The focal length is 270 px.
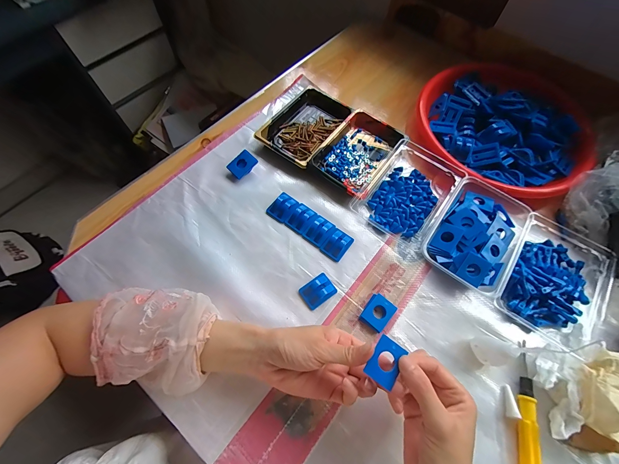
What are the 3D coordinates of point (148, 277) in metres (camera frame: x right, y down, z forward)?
(-0.216, 0.062, 0.366)

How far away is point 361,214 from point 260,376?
10.46 inches

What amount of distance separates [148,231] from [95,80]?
2.973ft

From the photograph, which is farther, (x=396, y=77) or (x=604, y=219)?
(x=396, y=77)

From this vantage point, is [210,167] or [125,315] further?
[210,167]

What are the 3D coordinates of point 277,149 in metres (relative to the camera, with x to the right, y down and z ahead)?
(-0.054, -0.140, 0.464)

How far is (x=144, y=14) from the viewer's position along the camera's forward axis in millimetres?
874

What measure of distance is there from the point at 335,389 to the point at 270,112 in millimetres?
468

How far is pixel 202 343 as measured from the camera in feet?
0.94

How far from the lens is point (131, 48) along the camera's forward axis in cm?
94.1

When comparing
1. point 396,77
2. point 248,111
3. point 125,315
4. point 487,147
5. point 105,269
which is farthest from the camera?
point 396,77

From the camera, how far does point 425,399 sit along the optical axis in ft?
0.78

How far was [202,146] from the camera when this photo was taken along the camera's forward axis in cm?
47.6

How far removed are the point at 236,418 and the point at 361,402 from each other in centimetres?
14.6

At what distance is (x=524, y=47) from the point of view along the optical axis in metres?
0.56

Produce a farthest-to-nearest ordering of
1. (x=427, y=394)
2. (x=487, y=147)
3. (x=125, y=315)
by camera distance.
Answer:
(x=487, y=147) > (x=125, y=315) > (x=427, y=394)

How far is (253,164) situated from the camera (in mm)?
449

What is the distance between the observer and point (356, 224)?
0.42 meters

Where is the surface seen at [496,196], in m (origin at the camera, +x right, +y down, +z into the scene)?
(0.288, -0.055, 0.421)

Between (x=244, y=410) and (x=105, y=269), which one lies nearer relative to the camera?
(x=244, y=410)

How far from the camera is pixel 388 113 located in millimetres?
533

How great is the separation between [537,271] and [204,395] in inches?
18.32

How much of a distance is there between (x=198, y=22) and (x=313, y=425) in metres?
1.24
